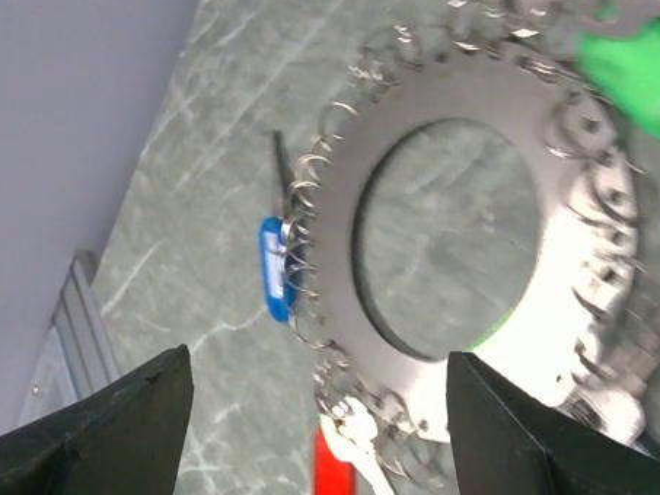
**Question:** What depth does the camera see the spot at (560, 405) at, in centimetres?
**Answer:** 18.6 centimetres

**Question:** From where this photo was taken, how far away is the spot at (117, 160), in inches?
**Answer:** 18.0 inches

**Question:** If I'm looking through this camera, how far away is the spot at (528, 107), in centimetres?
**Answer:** 20.5 centimetres

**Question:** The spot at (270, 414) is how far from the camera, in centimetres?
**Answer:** 29.9 centimetres

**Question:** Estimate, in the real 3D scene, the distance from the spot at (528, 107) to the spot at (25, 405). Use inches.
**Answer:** 20.8 inches

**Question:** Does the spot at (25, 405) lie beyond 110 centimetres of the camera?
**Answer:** no

